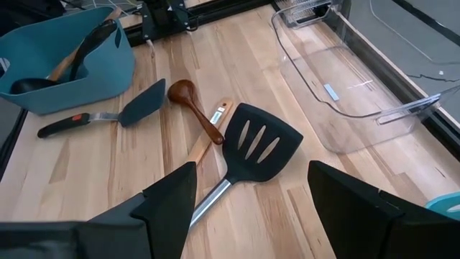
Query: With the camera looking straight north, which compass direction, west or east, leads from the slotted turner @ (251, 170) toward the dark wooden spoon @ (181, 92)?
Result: west
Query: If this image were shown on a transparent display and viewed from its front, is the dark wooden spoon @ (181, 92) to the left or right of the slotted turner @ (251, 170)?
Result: left
